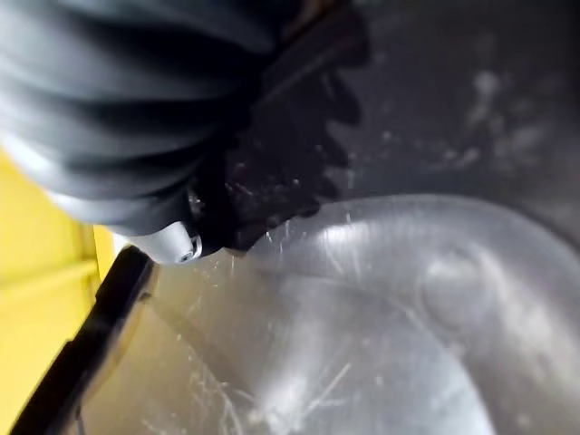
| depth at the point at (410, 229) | 11.2cm. |
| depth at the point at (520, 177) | 8.9cm. |
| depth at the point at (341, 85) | 9.7cm. |
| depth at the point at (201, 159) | 10.8cm. |
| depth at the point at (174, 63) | 7.6cm. |
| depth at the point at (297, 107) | 10.5cm. |
